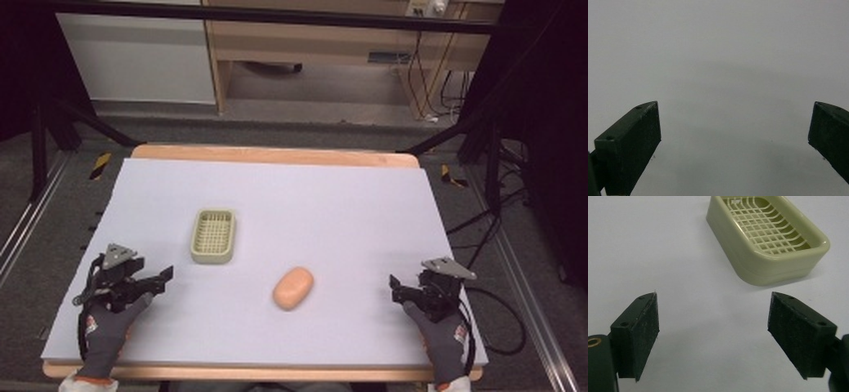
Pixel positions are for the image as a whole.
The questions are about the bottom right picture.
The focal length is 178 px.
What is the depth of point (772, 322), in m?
0.096
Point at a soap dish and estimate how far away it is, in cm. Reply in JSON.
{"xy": [767, 236], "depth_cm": 18.2}
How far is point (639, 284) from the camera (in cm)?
15.5
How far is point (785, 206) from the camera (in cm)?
19.4
